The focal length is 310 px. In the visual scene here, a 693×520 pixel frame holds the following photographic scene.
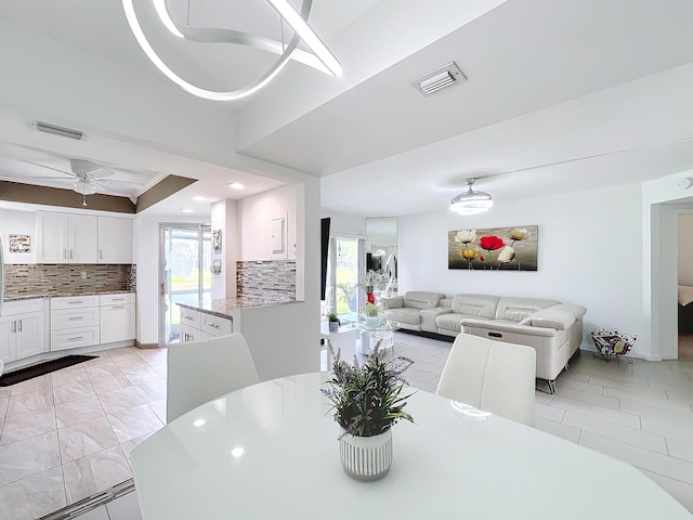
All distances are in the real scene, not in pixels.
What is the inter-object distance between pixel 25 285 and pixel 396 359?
6.11 metres

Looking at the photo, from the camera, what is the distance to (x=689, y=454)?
87.2 inches

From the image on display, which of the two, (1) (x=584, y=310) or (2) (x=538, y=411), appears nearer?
(2) (x=538, y=411)

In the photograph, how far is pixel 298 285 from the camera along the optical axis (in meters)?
2.99

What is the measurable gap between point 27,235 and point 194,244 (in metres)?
2.22

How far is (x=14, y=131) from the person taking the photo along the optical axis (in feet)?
6.54

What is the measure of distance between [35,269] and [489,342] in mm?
6294

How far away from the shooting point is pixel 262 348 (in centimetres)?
264

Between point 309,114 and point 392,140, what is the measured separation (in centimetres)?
64

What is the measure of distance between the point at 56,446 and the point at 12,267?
368 cm

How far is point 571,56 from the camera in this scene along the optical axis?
1.30 m

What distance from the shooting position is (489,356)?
1580mm

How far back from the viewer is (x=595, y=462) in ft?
3.11

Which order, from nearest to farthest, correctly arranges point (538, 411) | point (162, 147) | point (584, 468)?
point (584, 468)
point (162, 147)
point (538, 411)

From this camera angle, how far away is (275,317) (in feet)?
8.93

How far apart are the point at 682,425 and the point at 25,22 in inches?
205

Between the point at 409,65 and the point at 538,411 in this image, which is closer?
the point at 409,65

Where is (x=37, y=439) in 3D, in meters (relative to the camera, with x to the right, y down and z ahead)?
(-2.45, 1.42, 2.43)

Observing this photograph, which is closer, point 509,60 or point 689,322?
point 509,60

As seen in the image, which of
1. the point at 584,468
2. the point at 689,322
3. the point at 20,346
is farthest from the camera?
the point at 689,322

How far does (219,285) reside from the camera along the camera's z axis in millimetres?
4219

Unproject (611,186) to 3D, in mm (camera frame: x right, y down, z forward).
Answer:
(3978, -1098, 4621)

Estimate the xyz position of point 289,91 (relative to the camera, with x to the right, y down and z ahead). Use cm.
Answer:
(-35, -105, 191)
